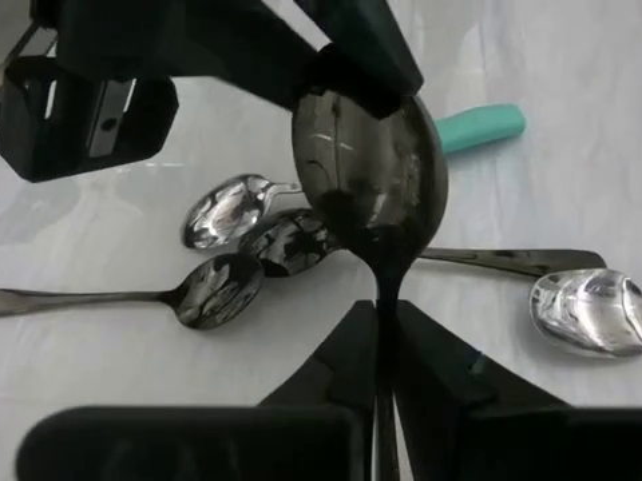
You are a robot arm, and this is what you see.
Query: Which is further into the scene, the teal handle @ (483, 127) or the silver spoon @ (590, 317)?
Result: teal handle
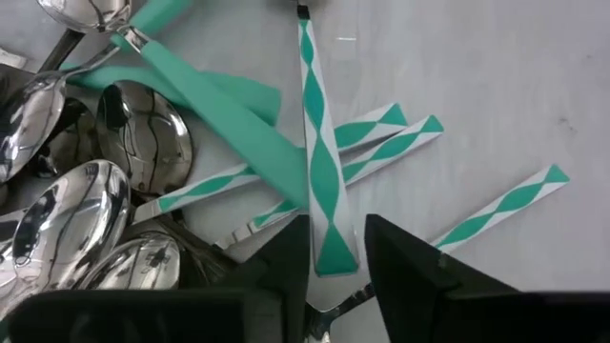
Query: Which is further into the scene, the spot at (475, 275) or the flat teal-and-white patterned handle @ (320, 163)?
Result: flat teal-and-white patterned handle @ (320, 163)
